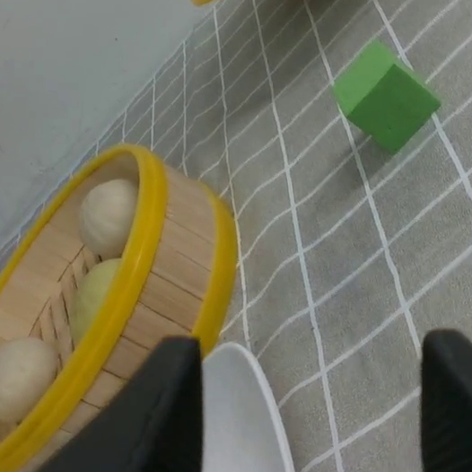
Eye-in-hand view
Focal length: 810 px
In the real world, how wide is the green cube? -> 1.9 inches
